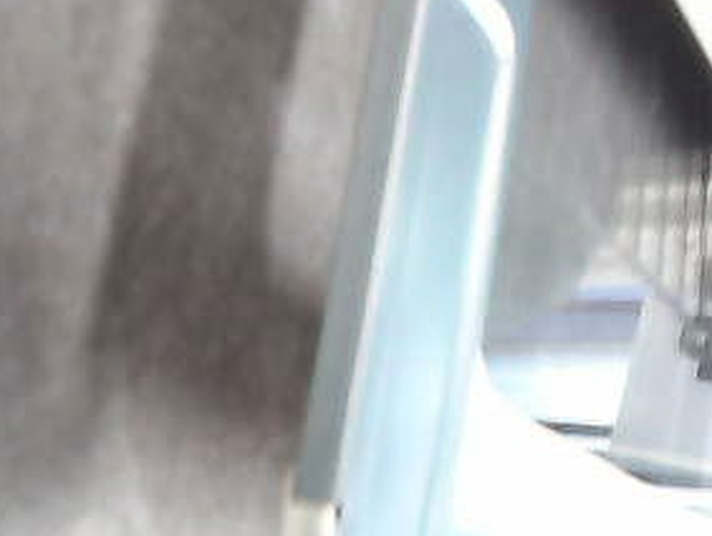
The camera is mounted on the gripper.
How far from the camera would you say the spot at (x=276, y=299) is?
about 0.196 meters

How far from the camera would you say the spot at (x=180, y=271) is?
about 0.174 meters

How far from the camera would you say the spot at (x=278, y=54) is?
about 0.196 meters

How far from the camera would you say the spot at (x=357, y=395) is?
about 0.130 meters

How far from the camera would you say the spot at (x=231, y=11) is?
about 0.185 meters

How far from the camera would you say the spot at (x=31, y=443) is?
about 0.147 meters

